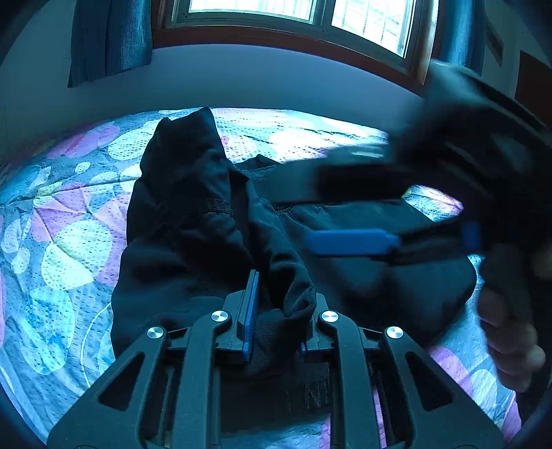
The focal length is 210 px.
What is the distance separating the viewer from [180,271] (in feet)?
0.47

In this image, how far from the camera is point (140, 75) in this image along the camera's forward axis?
0.43 metres

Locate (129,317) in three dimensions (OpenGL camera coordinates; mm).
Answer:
(-102, -65, -113)

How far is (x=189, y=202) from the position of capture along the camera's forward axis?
0.15m

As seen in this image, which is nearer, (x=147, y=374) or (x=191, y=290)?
(x=147, y=374)

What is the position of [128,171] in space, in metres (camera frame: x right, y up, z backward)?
(-0.222, 0.080, -0.260)

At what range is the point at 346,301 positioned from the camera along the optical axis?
0.16 meters

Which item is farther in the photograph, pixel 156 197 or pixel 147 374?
pixel 156 197

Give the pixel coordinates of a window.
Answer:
(293, 10)

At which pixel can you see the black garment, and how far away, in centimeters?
[186,221], 14.6 centimeters

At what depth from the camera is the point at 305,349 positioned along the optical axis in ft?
0.22

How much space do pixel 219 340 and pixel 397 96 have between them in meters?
1.03

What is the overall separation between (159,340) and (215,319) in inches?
0.95

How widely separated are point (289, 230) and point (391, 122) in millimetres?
898

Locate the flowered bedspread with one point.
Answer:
(58, 249)

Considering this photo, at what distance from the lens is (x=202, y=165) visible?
157mm

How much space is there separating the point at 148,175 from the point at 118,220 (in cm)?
9.4

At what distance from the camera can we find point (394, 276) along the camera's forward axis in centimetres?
17.7

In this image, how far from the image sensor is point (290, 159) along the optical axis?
1.108ft
